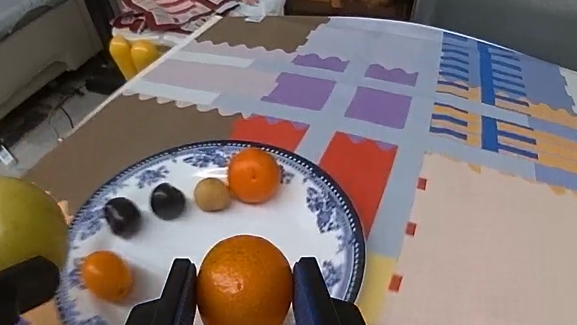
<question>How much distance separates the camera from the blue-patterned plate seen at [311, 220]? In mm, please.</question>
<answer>approximately 280 mm</answer>
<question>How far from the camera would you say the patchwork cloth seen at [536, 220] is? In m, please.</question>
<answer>approximately 0.255 m</answer>
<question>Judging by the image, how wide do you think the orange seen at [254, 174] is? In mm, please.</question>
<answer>approximately 39 mm</answer>
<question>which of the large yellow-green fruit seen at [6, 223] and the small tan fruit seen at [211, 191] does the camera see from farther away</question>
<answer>the small tan fruit</answer>
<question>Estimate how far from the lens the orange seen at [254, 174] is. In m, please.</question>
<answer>approximately 0.287 m</answer>
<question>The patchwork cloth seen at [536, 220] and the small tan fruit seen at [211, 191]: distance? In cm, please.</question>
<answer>approximately 26.4 cm</answer>
